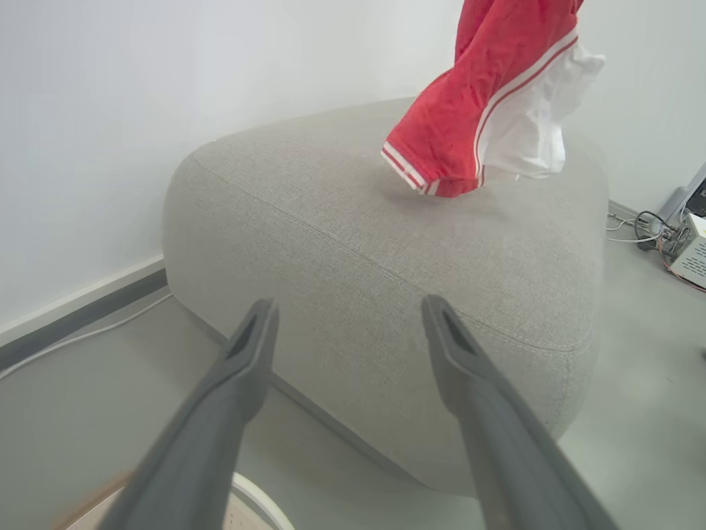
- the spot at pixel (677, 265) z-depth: 1136 mm
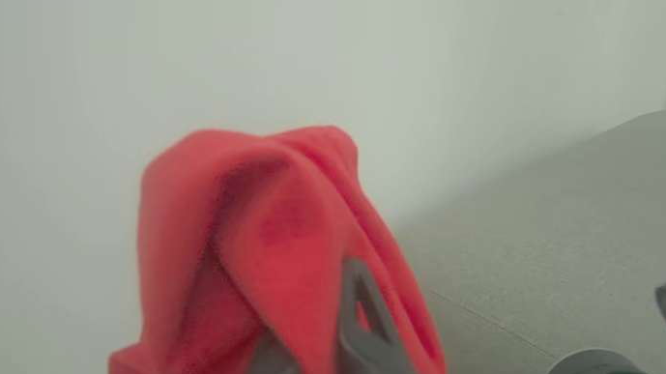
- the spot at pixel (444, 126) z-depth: 831 mm
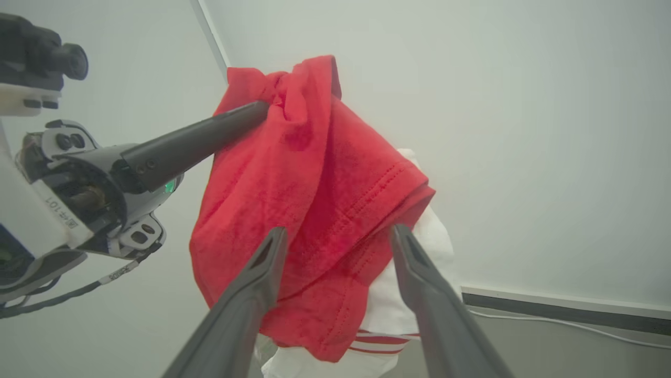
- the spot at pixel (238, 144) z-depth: 152 mm
